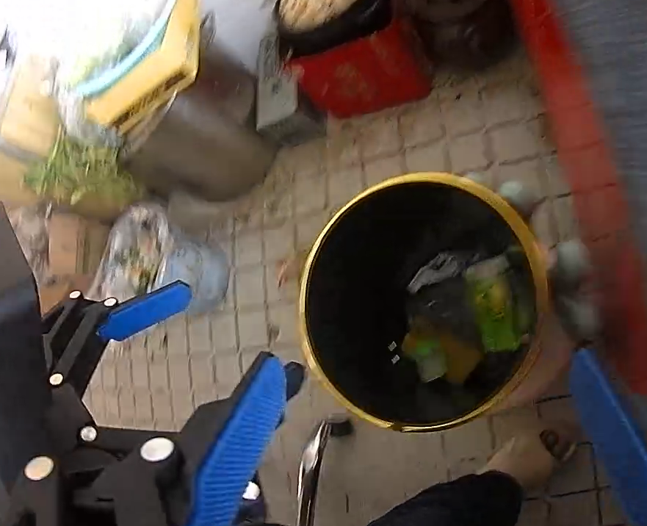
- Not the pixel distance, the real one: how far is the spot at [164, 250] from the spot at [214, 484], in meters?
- 0.951 m
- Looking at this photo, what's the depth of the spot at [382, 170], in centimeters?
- 102.9 cm
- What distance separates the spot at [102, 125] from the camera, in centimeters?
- 84.0 cm
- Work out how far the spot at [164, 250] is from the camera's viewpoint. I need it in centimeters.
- 96.8 cm
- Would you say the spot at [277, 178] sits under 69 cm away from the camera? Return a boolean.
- False
